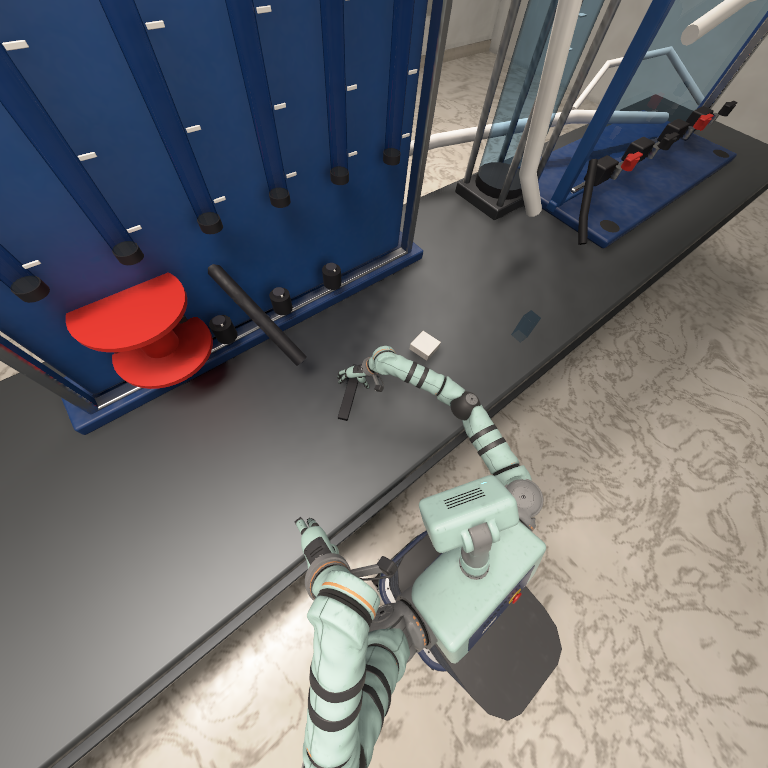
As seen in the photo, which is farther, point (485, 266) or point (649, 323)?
point (649, 323)

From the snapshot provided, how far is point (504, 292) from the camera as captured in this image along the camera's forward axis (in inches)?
59.61

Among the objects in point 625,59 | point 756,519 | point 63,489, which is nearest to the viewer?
point 63,489

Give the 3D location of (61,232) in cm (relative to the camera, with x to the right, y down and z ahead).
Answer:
(-69.9, -32.9, 73.6)

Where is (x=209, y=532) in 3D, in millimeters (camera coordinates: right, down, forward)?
(-497, 423, 966)

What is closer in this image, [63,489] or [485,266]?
[63,489]

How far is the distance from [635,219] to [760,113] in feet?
12.402

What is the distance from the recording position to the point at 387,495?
110.7 centimetres

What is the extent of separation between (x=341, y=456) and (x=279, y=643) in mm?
1086

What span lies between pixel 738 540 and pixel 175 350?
9.553 ft

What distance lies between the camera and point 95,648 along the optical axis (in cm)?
82.6

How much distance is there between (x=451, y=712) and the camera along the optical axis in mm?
1458

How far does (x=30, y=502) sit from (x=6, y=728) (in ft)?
1.672

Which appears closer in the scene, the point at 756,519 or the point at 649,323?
the point at 756,519

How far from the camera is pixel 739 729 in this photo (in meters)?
1.493

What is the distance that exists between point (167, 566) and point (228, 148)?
109.0 cm

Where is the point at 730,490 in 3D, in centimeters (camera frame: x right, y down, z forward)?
(207.3, 63.7, 203.0)

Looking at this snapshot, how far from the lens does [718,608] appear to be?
1.719 meters

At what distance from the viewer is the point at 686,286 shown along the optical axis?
290.0 cm

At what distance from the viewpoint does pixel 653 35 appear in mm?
1219

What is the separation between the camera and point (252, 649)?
1.517 meters

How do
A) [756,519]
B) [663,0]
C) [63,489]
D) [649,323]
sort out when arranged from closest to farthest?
[63,489] → [663,0] → [756,519] → [649,323]

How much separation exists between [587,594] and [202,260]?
2.225 metres
